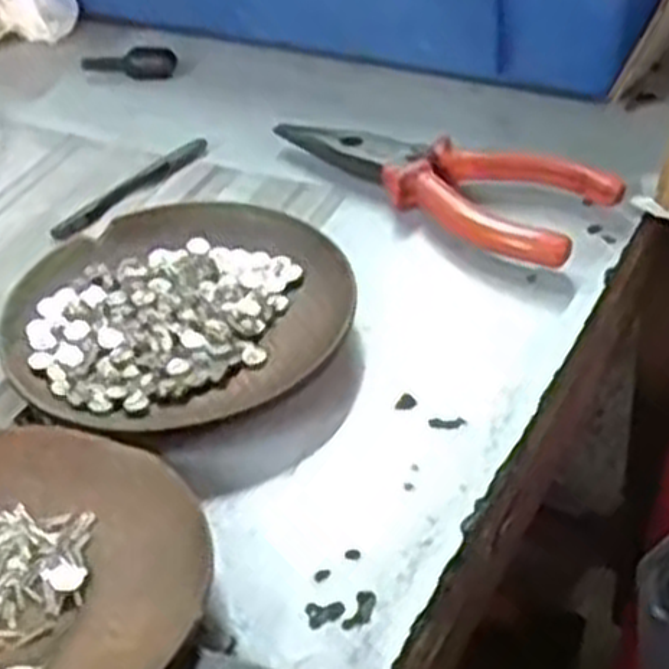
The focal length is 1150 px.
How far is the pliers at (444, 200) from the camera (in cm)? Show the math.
Opposite edges: (281, 123), (615, 205)
Physical size parallel to the image plane ≈ 13.6 cm
Size in pixels = √((615 - 281)² + (205 - 123)²) = 344 px
Distance from the camera = focal length · physical size / size in pixels = 1150 · 13.6 / 344 = 45.5 cm
